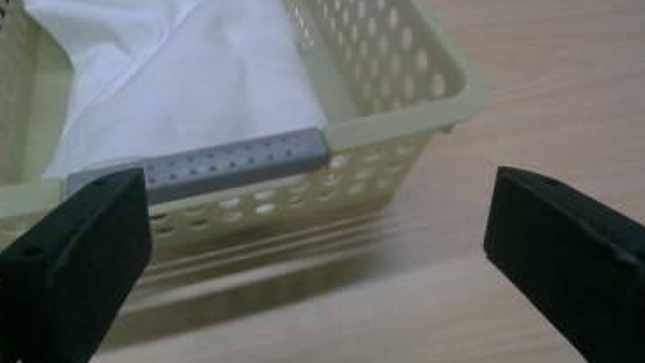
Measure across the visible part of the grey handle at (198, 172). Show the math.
Actual size: about 1.3 cm
Edge pixels: (194, 151), (202, 193)
Size in the image = sqrt((202 - 194)^2 + (193 - 151)^2) = 43 px
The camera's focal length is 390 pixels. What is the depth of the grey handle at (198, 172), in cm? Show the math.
Depth = focal length * actual size / size in the image = 390 * 1.3 / 43 = 11.8 cm
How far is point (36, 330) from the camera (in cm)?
5.9
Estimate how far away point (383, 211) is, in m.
0.203
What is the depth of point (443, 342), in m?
0.169
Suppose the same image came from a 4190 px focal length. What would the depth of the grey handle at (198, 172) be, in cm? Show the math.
Depth = focal length * actual size / size in the image = 4190 * 1.3 / 43 = 126.7 cm
